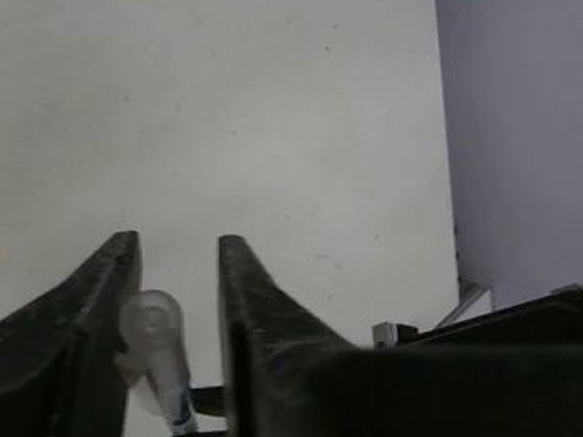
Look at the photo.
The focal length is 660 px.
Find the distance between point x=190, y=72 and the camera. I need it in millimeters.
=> The camera is 395 mm from point x=190, y=72.
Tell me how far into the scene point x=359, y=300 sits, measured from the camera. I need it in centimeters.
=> Looks like 57.9 cm.
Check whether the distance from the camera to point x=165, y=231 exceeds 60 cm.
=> No.
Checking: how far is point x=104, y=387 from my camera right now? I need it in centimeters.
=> Estimated at 10.7 cm.
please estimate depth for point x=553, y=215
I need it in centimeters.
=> Roughly 72.1 cm from the viewpoint.
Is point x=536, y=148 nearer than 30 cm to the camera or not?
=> No.
